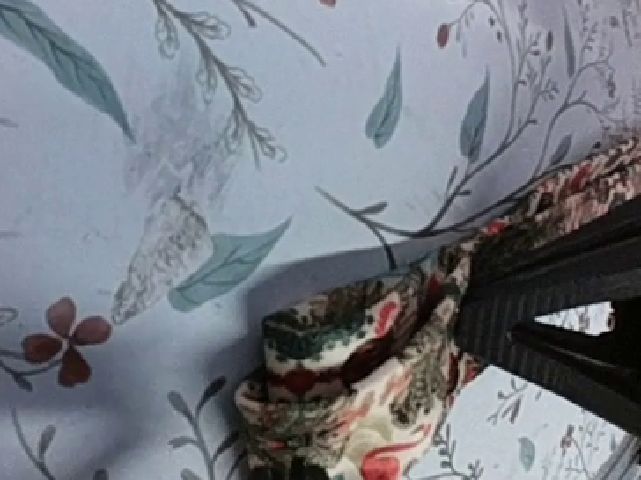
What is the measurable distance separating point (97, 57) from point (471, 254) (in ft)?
0.39

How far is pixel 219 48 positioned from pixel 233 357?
6.1cm

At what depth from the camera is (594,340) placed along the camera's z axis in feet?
0.58

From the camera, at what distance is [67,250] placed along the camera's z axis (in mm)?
91

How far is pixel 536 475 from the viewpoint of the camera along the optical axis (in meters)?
0.26

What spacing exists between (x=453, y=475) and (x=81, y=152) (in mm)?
165

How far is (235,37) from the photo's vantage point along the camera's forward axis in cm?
11.0

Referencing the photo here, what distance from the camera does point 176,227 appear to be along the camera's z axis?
10.6cm

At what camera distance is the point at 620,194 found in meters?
0.27

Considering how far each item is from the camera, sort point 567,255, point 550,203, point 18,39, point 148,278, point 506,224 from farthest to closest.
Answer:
point 550,203 → point 506,224 → point 567,255 → point 148,278 → point 18,39

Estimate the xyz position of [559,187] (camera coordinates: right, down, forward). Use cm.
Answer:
(9.3, -1.9, 22.1)

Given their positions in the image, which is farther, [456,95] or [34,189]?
[456,95]

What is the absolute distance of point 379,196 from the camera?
0.483ft

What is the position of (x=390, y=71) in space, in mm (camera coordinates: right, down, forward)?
(18, -42, 146)

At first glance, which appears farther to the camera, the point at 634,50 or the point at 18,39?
the point at 634,50

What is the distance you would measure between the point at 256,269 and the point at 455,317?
58 mm

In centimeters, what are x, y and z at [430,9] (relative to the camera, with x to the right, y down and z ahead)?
(3.1, -6.3, 15.6)

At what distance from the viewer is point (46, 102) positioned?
0.09 meters

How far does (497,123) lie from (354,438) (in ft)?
0.39

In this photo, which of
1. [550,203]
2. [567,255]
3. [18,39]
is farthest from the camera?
[550,203]

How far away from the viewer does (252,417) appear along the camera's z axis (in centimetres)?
11.2

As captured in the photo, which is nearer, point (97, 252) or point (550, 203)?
point (97, 252)

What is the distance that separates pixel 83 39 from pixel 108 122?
1.4cm
